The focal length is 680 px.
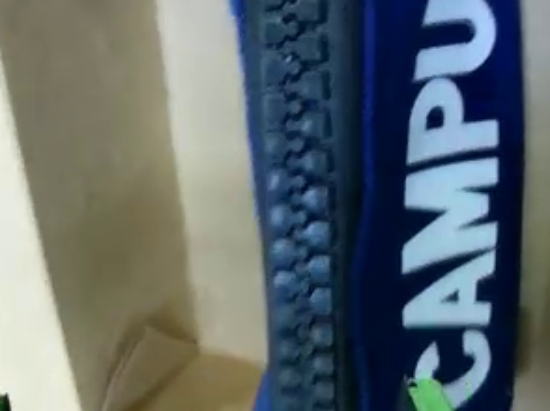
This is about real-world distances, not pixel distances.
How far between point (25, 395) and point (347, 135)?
0.575 feet

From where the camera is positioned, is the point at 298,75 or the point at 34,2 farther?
the point at 34,2

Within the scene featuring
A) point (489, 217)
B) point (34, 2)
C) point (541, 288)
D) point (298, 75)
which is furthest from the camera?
point (541, 288)

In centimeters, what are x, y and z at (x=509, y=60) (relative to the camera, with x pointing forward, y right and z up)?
(18.0, 6.6, 4.0)

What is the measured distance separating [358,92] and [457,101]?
3.5 cm

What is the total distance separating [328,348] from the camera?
16.4 cm

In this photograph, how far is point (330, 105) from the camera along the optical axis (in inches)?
5.78

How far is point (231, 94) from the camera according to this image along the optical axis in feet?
0.854

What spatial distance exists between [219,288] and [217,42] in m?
0.110

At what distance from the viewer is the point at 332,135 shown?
14.8 centimetres

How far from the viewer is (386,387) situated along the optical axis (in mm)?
171

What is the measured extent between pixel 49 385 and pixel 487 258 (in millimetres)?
165

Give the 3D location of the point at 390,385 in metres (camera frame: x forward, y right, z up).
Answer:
(0.172, 0.031, -0.046)

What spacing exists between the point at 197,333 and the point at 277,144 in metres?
0.183

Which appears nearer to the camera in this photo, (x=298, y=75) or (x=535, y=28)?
(x=298, y=75)

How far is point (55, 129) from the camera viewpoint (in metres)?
0.220

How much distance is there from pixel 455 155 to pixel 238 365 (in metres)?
0.175

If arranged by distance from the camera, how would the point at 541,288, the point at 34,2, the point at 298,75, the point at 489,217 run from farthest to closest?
the point at 541,288, the point at 34,2, the point at 489,217, the point at 298,75

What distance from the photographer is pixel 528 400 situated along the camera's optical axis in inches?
10.14

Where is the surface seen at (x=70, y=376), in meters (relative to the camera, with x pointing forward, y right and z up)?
(0.240, -0.075, -0.064)

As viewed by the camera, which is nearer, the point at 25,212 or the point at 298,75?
the point at 298,75

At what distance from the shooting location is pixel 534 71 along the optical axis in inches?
8.29

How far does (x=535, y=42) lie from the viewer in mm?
207
